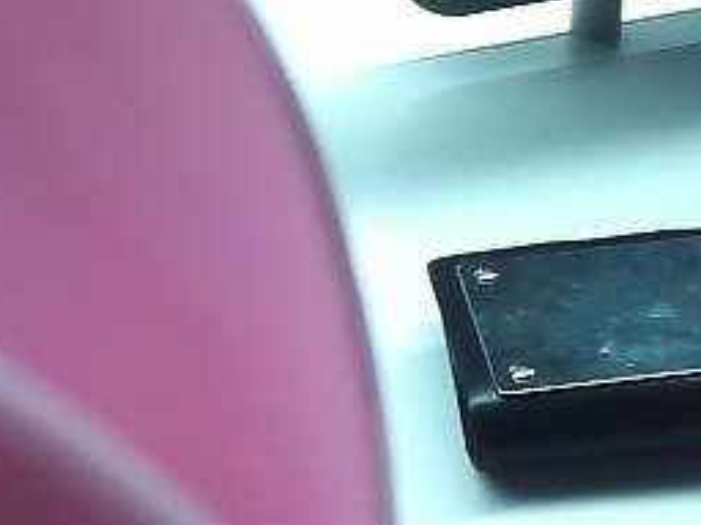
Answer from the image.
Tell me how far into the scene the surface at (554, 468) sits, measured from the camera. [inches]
Maybe 13.1 in.
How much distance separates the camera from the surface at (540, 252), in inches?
The depth is 14.8 in.
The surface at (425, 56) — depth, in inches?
I'd say 23.2 in.
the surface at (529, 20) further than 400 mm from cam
yes
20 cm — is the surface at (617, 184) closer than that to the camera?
no
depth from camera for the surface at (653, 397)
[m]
It's 0.320 m away.
